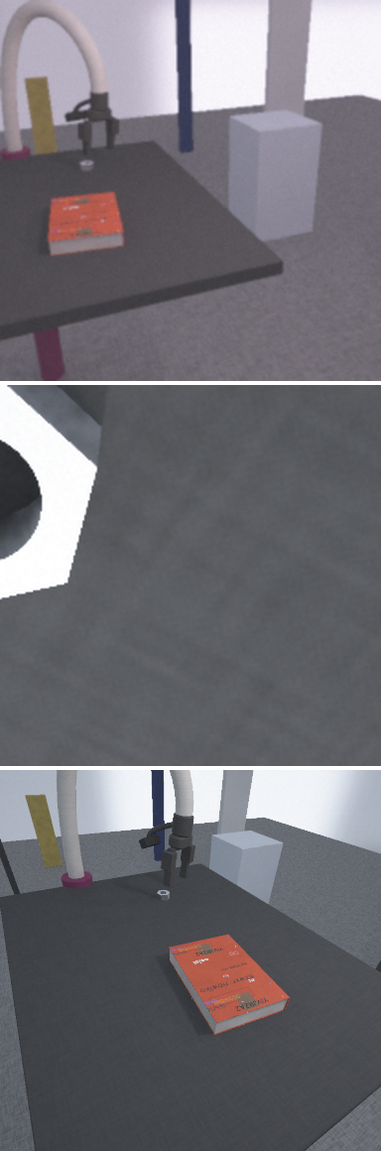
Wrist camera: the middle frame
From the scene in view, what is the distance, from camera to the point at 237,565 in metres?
0.14

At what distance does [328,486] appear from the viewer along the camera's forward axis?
0.457ft

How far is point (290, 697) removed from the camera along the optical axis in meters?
0.16

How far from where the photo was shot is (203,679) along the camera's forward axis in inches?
6.13

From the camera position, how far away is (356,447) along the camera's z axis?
0.14 meters

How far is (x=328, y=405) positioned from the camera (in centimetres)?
13.3

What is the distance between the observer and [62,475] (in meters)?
0.12
